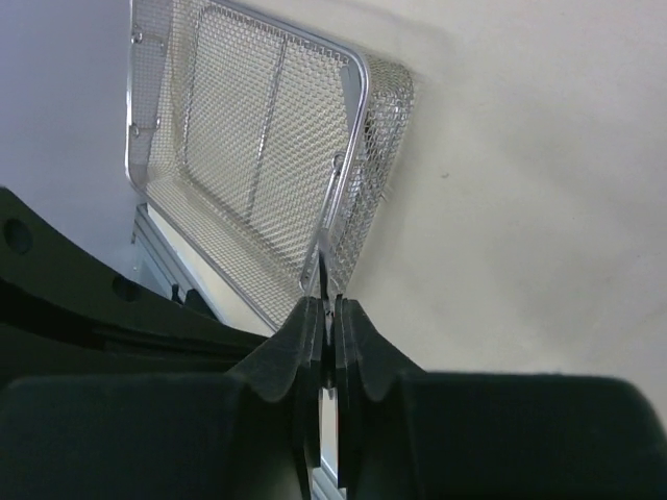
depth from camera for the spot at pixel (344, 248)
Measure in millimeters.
349
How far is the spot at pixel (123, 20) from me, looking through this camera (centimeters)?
50.5
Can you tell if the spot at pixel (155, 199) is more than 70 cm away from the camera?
No.
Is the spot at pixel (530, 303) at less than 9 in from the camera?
No.
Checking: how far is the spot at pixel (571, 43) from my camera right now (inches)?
9.2
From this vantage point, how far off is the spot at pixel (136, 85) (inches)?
19.8
